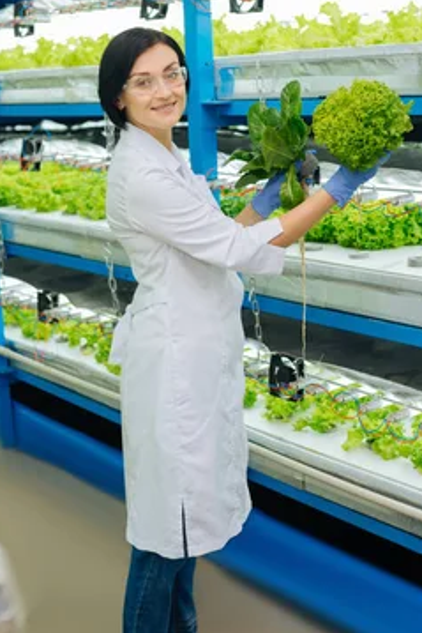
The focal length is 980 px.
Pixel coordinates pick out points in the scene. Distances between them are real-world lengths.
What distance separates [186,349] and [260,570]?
128 centimetres

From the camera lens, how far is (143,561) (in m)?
2.80

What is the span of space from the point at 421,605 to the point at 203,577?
93 centimetres

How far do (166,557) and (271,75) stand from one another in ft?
5.18

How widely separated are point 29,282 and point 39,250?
0.72m

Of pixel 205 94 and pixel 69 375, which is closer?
pixel 205 94

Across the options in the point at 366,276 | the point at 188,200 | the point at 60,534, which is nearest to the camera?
the point at 188,200

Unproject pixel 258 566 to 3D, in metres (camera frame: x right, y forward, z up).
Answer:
(0.17, 3.57, -0.90)

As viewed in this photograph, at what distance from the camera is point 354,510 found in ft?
10.4

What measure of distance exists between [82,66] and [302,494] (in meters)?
2.16

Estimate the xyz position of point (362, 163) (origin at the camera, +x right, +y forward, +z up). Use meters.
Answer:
(0.38, 2.47, 0.39)

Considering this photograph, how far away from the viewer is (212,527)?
2.71m

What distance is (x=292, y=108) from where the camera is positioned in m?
2.70

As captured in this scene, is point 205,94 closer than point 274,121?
No

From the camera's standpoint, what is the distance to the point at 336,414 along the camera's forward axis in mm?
3322

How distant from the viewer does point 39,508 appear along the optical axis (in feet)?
14.1

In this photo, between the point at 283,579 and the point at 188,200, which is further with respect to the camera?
the point at 283,579

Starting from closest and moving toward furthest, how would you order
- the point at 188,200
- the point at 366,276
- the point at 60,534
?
the point at 188,200
the point at 366,276
the point at 60,534

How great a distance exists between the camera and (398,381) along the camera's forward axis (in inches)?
135

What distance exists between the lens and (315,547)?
3.32m

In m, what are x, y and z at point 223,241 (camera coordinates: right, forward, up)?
(0.03, 2.49, 0.19)

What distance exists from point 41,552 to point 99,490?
58cm

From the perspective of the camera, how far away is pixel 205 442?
8.74 ft
